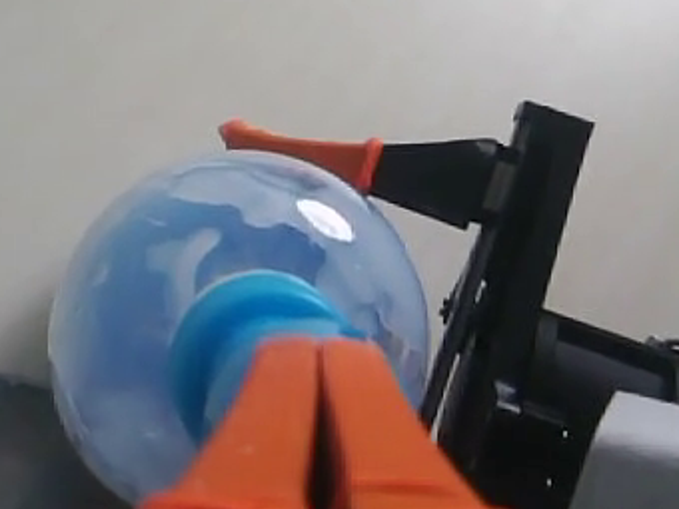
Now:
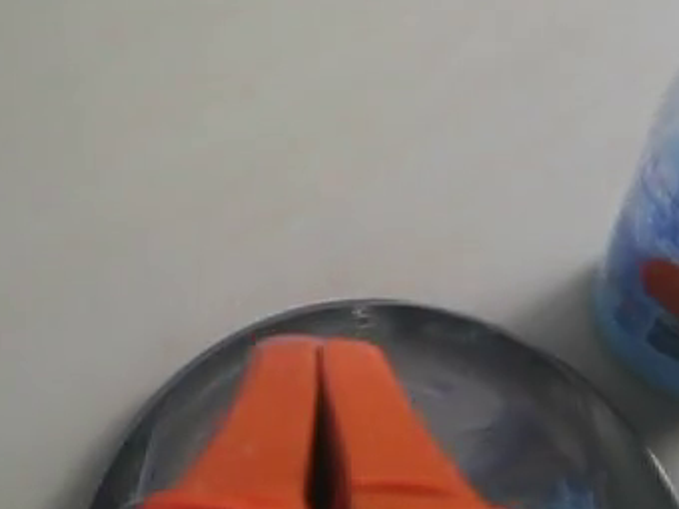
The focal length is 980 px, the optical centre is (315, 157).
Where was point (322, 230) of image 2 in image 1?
out of view
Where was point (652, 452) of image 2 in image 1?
hidden
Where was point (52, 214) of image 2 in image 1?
out of view
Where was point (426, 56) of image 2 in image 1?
out of view
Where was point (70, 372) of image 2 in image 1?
out of view
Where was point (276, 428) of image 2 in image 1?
on the gripper
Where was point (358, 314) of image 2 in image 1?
out of view
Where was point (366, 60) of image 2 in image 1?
out of view
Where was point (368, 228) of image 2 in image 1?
out of view
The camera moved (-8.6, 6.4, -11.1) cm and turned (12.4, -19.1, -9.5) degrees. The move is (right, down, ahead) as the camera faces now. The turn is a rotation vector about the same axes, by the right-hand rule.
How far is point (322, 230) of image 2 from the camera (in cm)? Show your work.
In image 1: out of view, so can't triangulate
Depth ≈ 49.4 cm
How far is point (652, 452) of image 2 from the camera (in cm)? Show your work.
In image 1: hidden, so can't triangulate
Depth ≈ 44.0 cm
